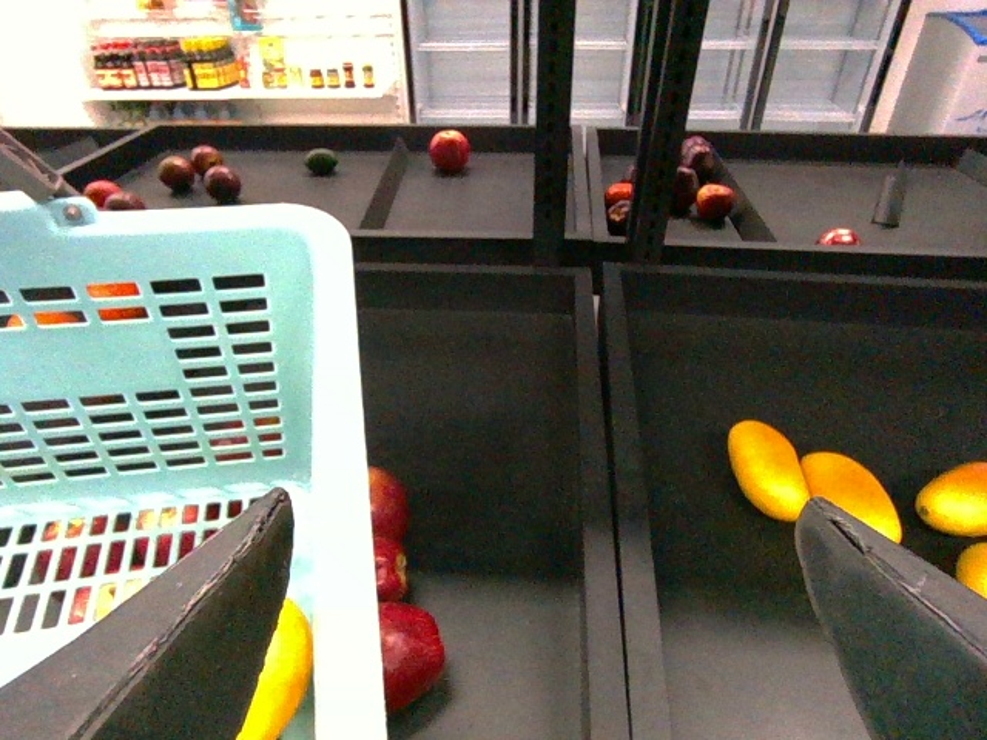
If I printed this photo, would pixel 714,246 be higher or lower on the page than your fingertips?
higher
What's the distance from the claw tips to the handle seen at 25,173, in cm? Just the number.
29.4
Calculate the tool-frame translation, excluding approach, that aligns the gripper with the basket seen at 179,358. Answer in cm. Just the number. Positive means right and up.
-18.6, -9.3
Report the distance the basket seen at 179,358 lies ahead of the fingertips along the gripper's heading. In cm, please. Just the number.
22.7
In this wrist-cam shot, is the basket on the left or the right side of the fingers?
left
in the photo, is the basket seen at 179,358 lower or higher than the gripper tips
higher
